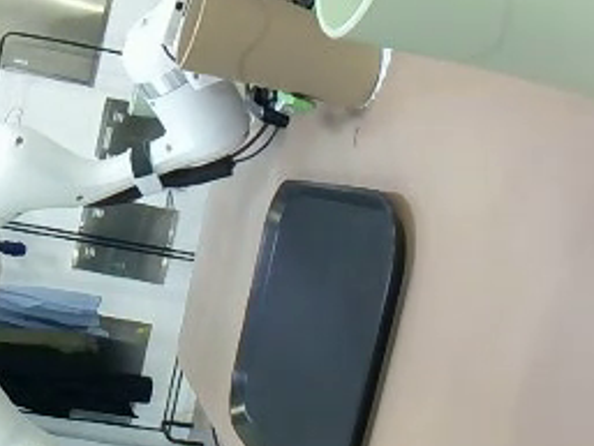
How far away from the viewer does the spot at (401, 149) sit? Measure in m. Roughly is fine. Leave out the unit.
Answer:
0.63
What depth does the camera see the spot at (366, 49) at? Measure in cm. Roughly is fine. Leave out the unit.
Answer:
69
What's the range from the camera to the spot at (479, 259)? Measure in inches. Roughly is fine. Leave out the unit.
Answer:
19
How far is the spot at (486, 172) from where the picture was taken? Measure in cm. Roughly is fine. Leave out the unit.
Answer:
50
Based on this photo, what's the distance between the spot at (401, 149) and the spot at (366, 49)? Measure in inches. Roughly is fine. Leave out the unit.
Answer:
4
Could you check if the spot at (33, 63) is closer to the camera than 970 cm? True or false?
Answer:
True
